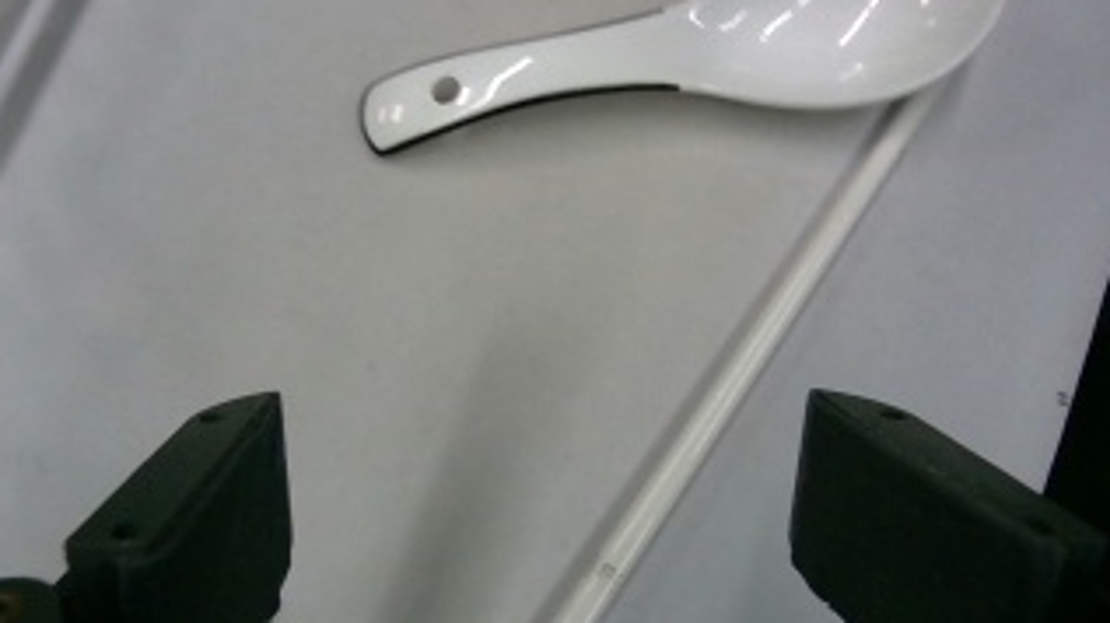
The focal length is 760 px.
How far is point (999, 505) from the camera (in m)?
0.071
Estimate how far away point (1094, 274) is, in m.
0.166
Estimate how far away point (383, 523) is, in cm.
15.9
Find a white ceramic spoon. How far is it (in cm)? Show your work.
Position in the image: (800, 36)
Endpoints: (386, 77), (996, 17)
Apparent span = sqrt((996 - 386)**2 + (77 - 17)**2) = 613 px
True span ~ 12.5 cm
Distance from the camera = focal length * true span / apparent span = 760 * 12.5 / 613 = 15.5 cm
